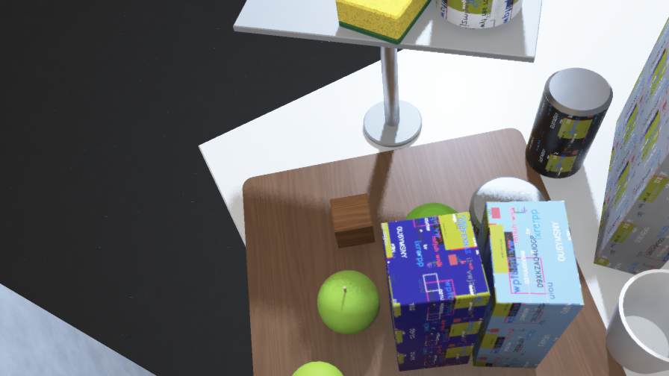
Checking the box located at (x=526, y=282) against the block located at (x=352, y=221), the farther from the camera turns out to be the block.
Comparing point (x=175, y=284) and point (x=411, y=218), the more distant object is point (x=175, y=284).
Along the optical axis, point (x=191, y=255) lies beyond the can located at (x=567, y=121) by 1070 mm.
